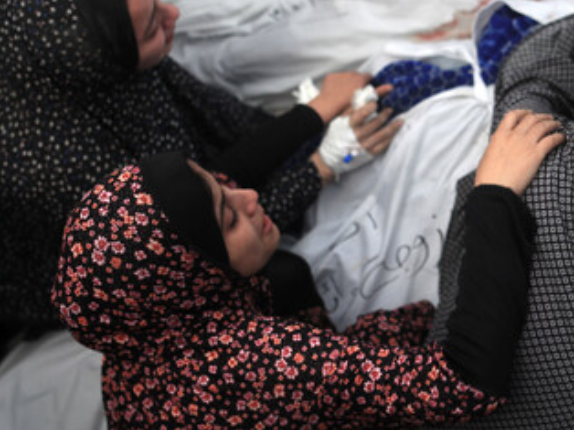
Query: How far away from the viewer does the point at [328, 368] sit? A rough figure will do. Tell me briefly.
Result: Looks like 1.4 m.
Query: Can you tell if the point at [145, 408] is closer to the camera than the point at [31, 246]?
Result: yes
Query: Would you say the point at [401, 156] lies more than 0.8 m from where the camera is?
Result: yes
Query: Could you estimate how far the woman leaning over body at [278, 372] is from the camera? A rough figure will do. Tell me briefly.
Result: 1.4 m or so.
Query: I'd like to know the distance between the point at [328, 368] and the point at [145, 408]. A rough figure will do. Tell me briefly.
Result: It's about 0.3 m.
